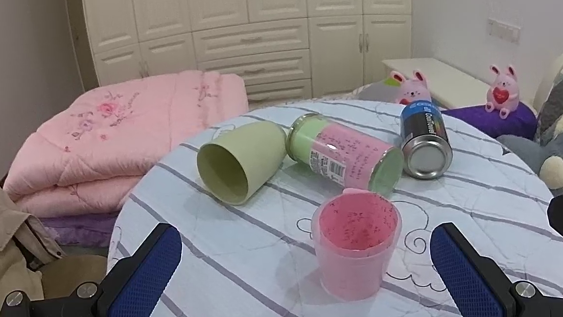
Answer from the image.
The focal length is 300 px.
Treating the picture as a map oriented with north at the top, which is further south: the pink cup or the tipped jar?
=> the pink cup
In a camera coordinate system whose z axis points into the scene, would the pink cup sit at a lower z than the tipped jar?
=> yes
